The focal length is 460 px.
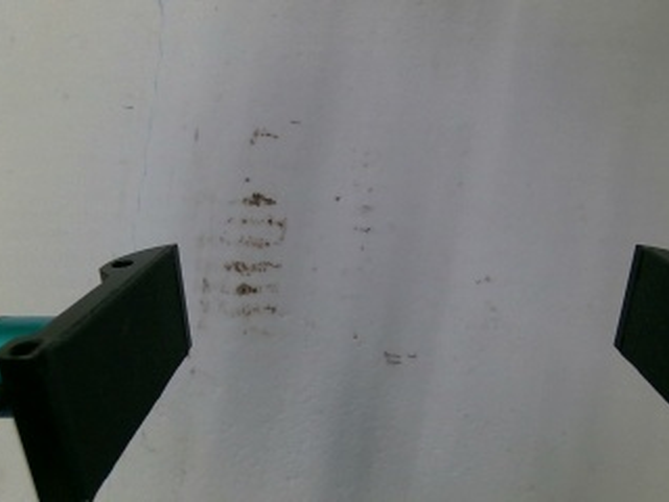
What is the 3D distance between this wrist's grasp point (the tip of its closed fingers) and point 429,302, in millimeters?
115

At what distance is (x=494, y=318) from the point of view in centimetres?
21.8

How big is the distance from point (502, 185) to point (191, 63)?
0.563 feet

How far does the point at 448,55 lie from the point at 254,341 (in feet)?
0.57

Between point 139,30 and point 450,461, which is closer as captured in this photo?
point 450,461

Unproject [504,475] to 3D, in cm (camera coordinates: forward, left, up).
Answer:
(21.5, -8.3, -11.0)

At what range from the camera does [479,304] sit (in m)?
0.22

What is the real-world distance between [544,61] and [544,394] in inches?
6.50

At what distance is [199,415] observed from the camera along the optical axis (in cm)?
23.2

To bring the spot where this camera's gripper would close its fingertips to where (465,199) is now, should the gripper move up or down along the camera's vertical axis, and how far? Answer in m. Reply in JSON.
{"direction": "up", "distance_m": 0.033}

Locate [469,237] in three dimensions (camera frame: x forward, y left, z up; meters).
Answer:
(0.221, -0.067, 0.007)

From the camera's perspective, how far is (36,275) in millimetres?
244

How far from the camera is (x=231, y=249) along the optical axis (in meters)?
0.23

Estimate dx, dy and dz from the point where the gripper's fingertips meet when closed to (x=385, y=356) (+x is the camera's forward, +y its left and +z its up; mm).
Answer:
(111, -9, -45)

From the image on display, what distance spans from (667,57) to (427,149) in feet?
0.42

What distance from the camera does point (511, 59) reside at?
0.22m

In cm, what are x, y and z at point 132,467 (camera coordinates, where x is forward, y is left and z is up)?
(23.5, 10.2, -11.0)

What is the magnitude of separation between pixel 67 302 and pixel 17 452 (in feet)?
0.27

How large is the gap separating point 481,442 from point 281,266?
0.431ft

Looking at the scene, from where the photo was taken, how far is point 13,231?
0.25m

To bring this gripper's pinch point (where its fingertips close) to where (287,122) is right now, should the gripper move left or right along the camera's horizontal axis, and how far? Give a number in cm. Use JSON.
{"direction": "left", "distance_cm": 4.0}

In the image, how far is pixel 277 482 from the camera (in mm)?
227

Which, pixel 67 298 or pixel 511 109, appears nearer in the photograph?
pixel 511 109

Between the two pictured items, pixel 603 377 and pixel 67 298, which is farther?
pixel 67 298

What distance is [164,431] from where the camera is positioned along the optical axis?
234 millimetres
